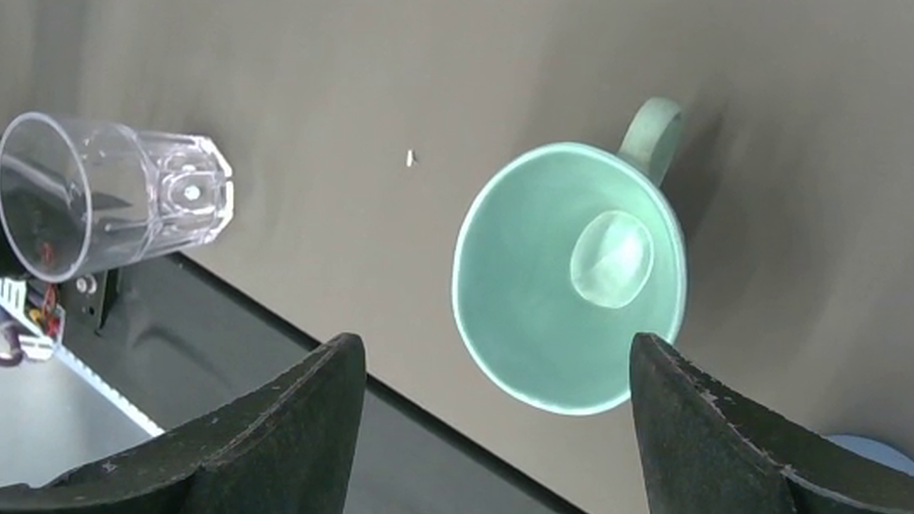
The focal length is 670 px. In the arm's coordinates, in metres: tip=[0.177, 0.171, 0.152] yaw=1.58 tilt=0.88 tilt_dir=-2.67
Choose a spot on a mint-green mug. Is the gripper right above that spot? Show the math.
Mint-green mug: at (568, 266)
Where the gripper would land: (655, 277)
Gap right in the picture ≈ -0.041 m
Gap up in the picture ≈ 0.000 m
Picture right, in the arm's axes = (cos(yaw), sin(yaw)) = (cos(1.58), sin(1.58)) = (-0.009, 1.000)
Picture up, in the arm's axes = (-sin(yaw), cos(yaw)) = (-1.000, -0.009)
Move = gap right · picture right + gap up · picture up = -0.041 · (-0.009, 1.000) + 0.000 · (-1.000, -0.009) = (0.000, -0.041) m
New position = tip + move = (0.177, 0.171) + (0.000, -0.041) = (0.177, 0.130) m
Distance to move = √(0.000² + (-0.041)²) = 0.041 m
Lined up (within 0.02 m)? 0.041 ≥ 0.02, so no
